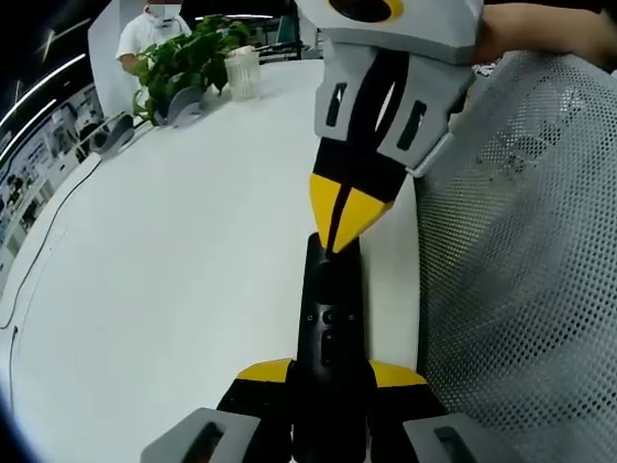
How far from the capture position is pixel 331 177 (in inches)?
5.75

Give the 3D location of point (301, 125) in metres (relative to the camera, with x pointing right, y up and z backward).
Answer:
(-0.014, 0.171, -0.350)

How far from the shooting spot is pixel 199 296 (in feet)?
0.539

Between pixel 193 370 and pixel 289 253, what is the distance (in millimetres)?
118

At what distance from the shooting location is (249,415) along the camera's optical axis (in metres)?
0.060

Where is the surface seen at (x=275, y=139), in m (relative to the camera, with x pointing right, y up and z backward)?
(-0.051, 0.137, -0.325)

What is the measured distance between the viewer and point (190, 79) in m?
0.426

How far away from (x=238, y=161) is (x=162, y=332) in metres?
0.228

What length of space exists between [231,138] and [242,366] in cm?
33.8

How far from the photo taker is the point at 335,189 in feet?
0.479

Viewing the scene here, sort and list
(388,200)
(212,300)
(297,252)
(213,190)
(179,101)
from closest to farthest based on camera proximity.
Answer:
(388,200)
(212,300)
(297,252)
(213,190)
(179,101)

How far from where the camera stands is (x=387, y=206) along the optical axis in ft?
0.435

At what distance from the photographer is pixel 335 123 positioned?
13.5 cm

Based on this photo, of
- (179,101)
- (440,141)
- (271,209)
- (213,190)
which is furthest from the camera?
(179,101)

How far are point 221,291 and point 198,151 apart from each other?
27.0cm

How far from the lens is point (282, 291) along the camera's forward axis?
163 mm

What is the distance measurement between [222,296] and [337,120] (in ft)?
0.485

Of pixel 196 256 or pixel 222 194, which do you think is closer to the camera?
pixel 196 256

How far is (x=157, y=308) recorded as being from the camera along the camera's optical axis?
0.158 meters

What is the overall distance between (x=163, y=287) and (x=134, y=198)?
0.635ft

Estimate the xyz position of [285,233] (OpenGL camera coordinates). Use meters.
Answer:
(-0.020, -0.002, -0.199)

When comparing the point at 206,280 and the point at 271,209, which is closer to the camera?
the point at 206,280

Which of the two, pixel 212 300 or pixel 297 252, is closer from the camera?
pixel 212 300
